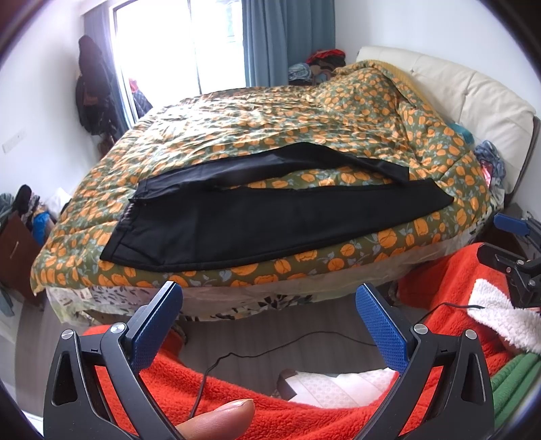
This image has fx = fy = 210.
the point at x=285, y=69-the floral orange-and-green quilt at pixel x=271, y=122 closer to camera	floral orange-and-green quilt at pixel x=271, y=122
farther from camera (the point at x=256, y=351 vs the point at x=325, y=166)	point at x=256, y=351
